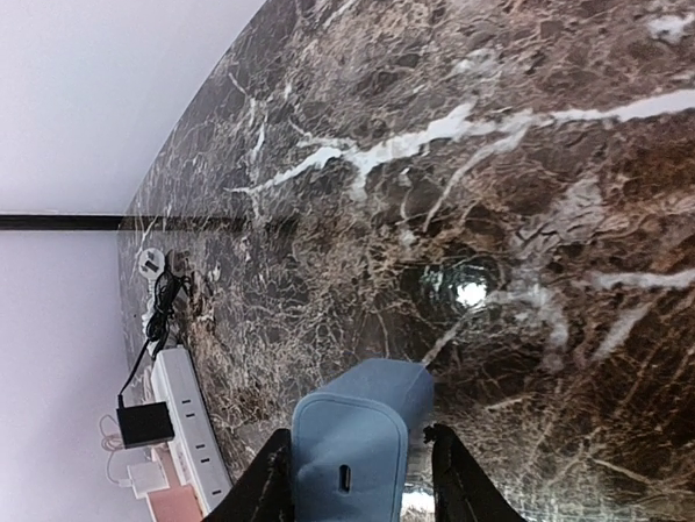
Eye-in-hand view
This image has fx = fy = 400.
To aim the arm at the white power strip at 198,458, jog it 5.4 inches to the left and 7.7 inches down.
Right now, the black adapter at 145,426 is 11.8 inches from the gripper tips.
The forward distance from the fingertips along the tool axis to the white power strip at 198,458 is 4.5 inches.
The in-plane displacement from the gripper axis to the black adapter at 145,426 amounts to 7.6 inches to the left and 7.3 inches down.
